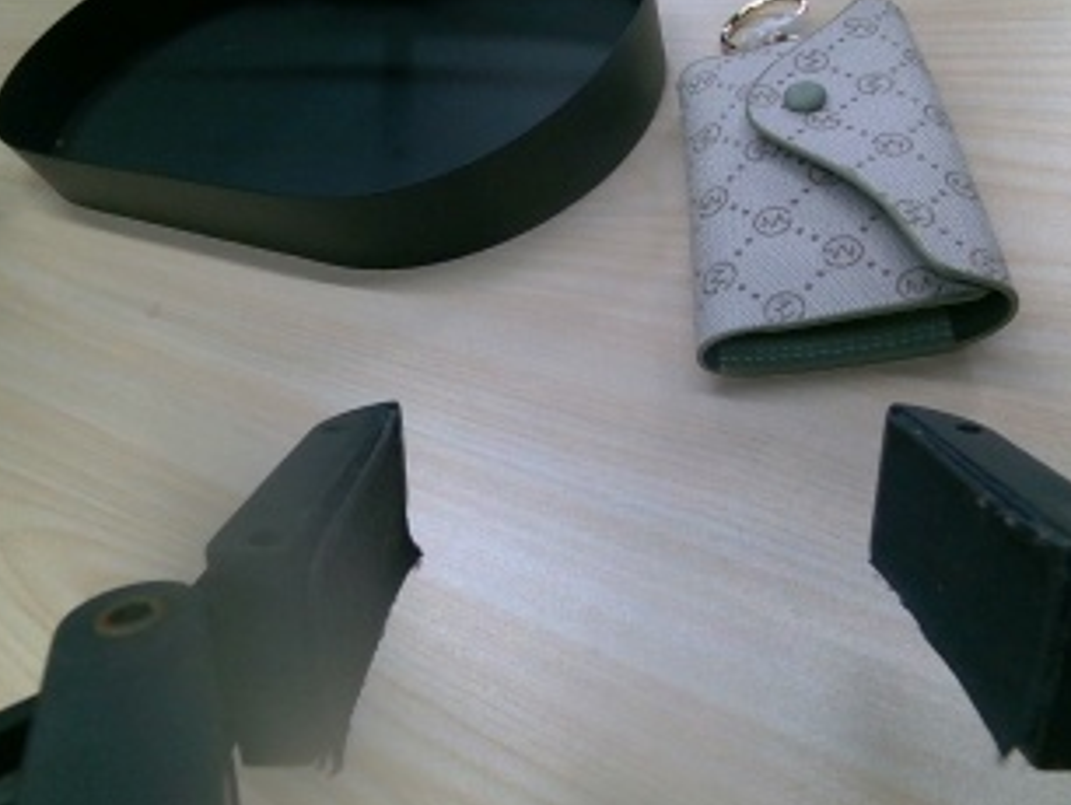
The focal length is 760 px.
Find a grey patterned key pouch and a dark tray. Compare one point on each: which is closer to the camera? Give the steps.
Grey patterned key pouch: at (848, 267), depth ≈ 16.1 cm
Dark tray: at (355, 127), depth ≈ 27.9 cm
Depths: 16.1 < 27.9
Closer to the camera: grey patterned key pouch
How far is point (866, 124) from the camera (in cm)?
17.5
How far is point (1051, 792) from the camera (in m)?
0.116
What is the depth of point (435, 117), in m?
0.268
